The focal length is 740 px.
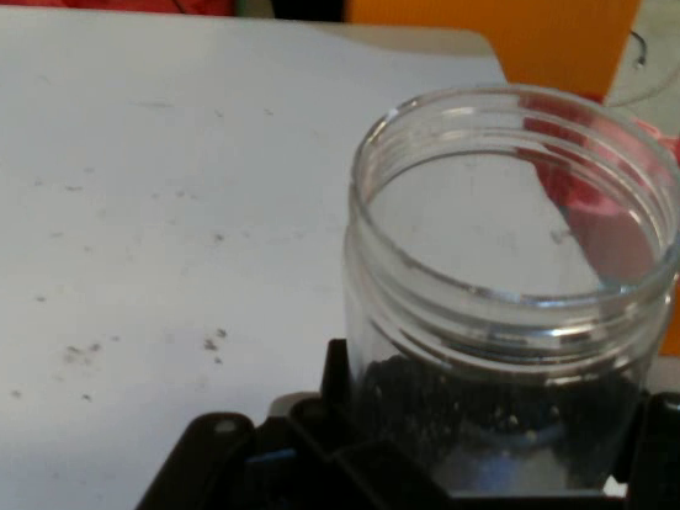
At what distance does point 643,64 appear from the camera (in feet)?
6.33

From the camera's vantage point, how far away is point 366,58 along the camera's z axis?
0.69 meters

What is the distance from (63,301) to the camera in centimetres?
43.9

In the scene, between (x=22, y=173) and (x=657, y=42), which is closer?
(x=22, y=173)

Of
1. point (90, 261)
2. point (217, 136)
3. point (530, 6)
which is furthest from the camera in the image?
point (530, 6)

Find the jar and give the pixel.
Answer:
(519, 270)

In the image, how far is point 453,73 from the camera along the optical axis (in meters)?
0.68

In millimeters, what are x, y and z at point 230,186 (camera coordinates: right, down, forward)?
(-78, -49, 532)

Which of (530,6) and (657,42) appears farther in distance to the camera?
(657,42)

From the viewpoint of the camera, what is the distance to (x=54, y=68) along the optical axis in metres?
0.64

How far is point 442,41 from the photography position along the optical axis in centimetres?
72.3

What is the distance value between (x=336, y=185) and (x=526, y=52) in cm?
36.7

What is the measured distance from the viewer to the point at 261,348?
42.4cm

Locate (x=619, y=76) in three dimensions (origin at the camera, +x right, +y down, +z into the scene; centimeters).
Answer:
(69.1, -44.2, 187.3)

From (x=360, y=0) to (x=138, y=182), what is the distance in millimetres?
353

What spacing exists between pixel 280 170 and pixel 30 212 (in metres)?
0.17

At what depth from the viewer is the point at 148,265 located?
466mm

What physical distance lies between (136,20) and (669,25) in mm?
1844
